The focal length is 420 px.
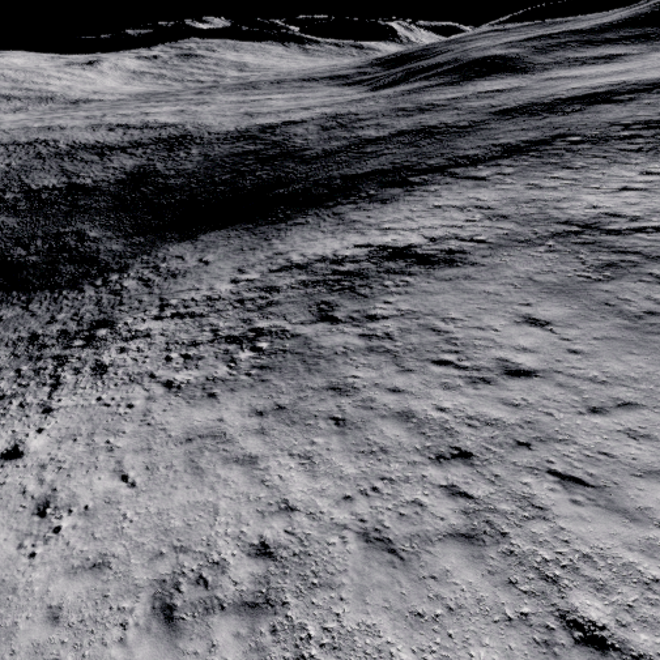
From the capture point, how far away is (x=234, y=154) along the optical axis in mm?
61379

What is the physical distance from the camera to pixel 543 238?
19688mm

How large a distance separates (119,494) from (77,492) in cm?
155

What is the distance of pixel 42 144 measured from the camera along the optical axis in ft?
267

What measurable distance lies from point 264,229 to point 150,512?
97.6 ft

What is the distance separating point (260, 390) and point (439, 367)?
238 inches

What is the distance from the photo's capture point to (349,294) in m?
20.0

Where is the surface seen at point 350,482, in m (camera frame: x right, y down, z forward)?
(0.50, 3.53, 9.40)

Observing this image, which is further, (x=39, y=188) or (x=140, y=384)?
(x=39, y=188)

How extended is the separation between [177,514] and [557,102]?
54.5m

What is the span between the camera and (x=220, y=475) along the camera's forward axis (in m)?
10.8

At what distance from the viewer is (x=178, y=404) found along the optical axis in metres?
15.0

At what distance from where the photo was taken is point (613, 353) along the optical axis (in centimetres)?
1124

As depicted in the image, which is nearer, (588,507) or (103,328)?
(588,507)

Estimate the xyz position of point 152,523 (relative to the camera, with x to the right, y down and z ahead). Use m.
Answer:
(-4.17, 4.59, 9.85)

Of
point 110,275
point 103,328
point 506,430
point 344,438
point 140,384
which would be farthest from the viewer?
point 110,275

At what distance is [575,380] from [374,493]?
20.3ft

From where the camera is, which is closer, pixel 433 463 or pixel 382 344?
pixel 433 463

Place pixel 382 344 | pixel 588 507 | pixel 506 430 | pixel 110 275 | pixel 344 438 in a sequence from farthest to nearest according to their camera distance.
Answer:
pixel 110 275, pixel 382 344, pixel 344 438, pixel 506 430, pixel 588 507

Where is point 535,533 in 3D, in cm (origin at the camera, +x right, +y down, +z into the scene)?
(373, 371, 718)

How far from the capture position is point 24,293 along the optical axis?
39.0m

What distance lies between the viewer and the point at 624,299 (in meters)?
13.5

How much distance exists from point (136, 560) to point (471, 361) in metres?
10.1
